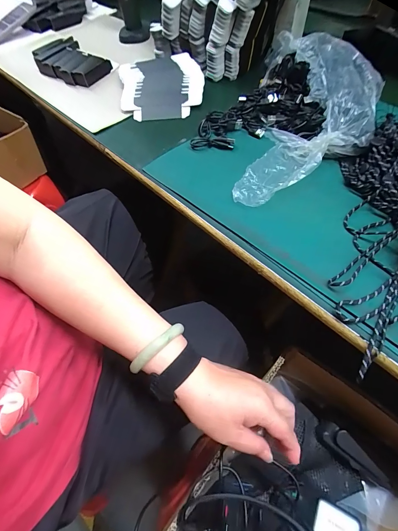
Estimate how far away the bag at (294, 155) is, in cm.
43.0
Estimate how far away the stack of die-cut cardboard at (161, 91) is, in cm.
57.1
